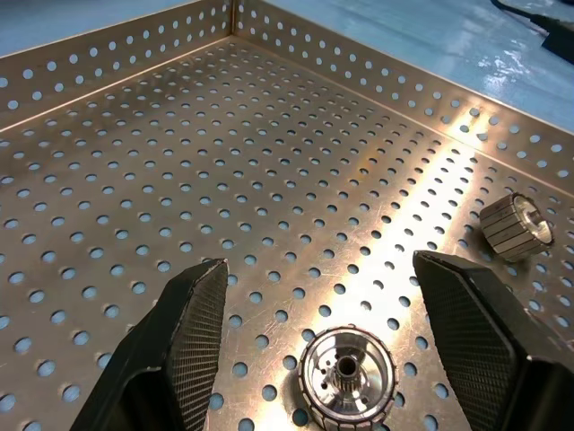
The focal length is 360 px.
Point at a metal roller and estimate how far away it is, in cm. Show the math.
Position in the image: (515, 228)
Edges: (499, 199), (530, 254)
Apparent span = sqrt((530 - 499)^2 + (254 - 199)^2) = 63 px
Actual span: about 3.8 cm
Depth = focal length * actual span / apparent span = 360 * 3.8 / 63 = 21.7 cm
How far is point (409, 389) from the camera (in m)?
0.17
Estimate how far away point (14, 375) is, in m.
0.15
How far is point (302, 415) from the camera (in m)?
0.16
